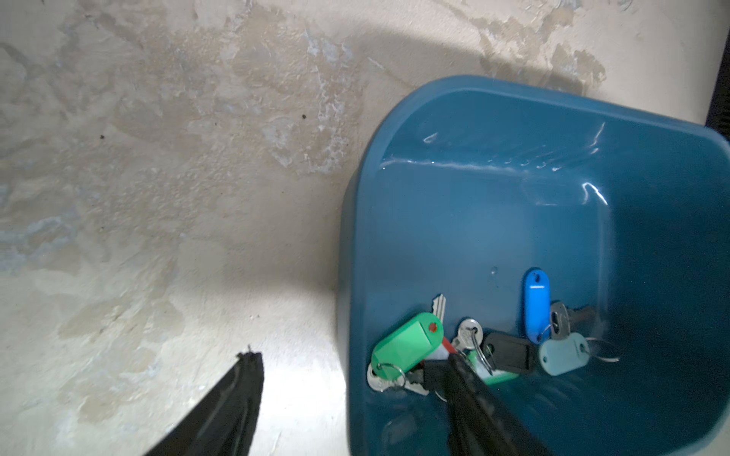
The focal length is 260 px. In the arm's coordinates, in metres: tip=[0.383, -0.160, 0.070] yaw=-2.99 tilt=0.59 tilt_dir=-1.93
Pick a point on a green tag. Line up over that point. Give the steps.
Green tag: at (407, 343)
Where the gripper would land: (354, 365)
Gap right in the picture ≈ 0.046 m
Gap up in the picture ≈ -0.014 m (as if seen from straight overhead; perspective puts the point's pixel above the landing spot)
Picture right, in the arm's axes = (cos(yaw), sin(yaw)) = (cos(-2.99), sin(-2.99)) = (-0.989, -0.151)
Picture up, in the arm's axes = (-sin(yaw), cos(yaw)) = (0.151, -0.989)
Move = gap right × picture right + gap up × picture up = 0.046 × (-0.989, -0.151) + (-0.014) × (0.151, -0.989) = (-0.048, 0.007) m
Goal = tip + move = (0.383, -0.160) + (-0.048, 0.007) = (0.335, -0.153) m
Length of the move = √((-0.048)² + 0.007²) = 0.049 m
Lined up to begin with (within 0.02 m)? 0.049 ≥ 0.02, so no
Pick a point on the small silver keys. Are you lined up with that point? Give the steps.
Small silver keys: at (468, 336)
Where the gripper would land: (354, 365)
Gap right in the picture ≈ 0.092 m
Gap up in the picture ≈ -0.016 m (as if seen from straight overhead; perspective puts the point's pixel above the landing spot)
Picture right, in the arm's axes = (cos(yaw), sin(yaw)) = (cos(-2.99), sin(-2.99)) = (-0.989, -0.151)
Picture up, in the arm's axes = (-sin(yaw), cos(yaw)) = (0.151, -0.989)
Move = gap right × picture right + gap up × picture up = 0.092 × (-0.989, -0.151) + (-0.016) × (0.151, -0.989) = (-0.093, 0.002) m
Goal = tip + move = (0.383, -0.160) + (-0.093, 0.002) = (0.290, -0.158) m
Length of the move = √((-0.093)² + 0.002²) = 0.093 m
Lined up (within 0.02 m)? 0.093 ≥ 0.02, so no
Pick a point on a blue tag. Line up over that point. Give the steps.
Blue tag: at (537, 304)
Where the gripper would land: (354, 365)
Gap right in the picture ≈ 0.148 m
Gap up in the picture ≈ 0.000 m
Picture right, in the arm's axes = (cos(yaw), sin(yaw)) = (cos(-2.99), sin(-2.99)) = (-0.989, -0.151)
Picture up, in the arm's axes = (-sin(yaw), cos(yaw)) = (0.151, -0.989)
Move = gap right × picture right + gap up × picture up = 0.148 × (-0.989, -0.151) + 0.000 × (0.151, -0.989) = (-0.146, -0.022) m
Goal = tip + move = (0.383, -0.160) + (-0.146, -0.022) = (0.237, -0.182) m
Length of the move = √((-0.146)² + (-0.022)²) = 0.148 m
Lined up to begin with (within 0.02 m)? 0.148 ≥ 0.02, so no
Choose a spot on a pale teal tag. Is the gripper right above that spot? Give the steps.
Pale teal tag: at (563, 353)
Where the gripper would land: (354, 365)
Gap right in the picture ≈ 0.171 m
Gap up in the picture ≈ -0.035 m (as if seen from straight overhead; perspective puts the point's pixel above the landing spot)
Picture right, in the arm's axes = (cos(yaw), sin(yaw)) = (cos(-2.99), sin(-2.99)) = (-0.989, -0.151)
Picture up, in the arm's axes = (-sin(yaw), cos(yaw)) = (0.151, -0.989)
Move = gap right × picture right + gap up × picture up = 0.171 × (-0.989, -0.151) + (-0.035) × (0.151, -0.989) = (-0.174, 0.009) m
Goal = tip + move = (0.383, -0.160) + (-0.174, 0.009) = (0.209, -0.151) m
Length of the move = √((-0.174)² + 0.009²) = 0.174 m
Lined up (within 0.02 m)? 0.174 ≥ 0.02, so no
